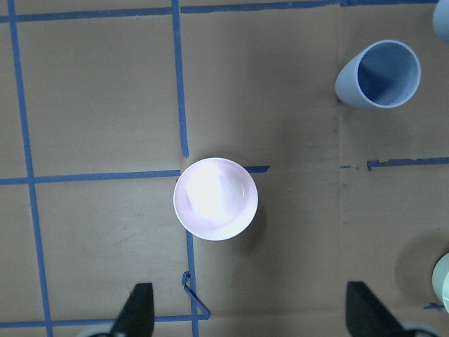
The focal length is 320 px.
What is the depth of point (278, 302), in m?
0.526
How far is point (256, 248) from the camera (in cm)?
51.5
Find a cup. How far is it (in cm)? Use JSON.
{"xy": [381, 77], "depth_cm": 44.8}
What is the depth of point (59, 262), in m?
0.518
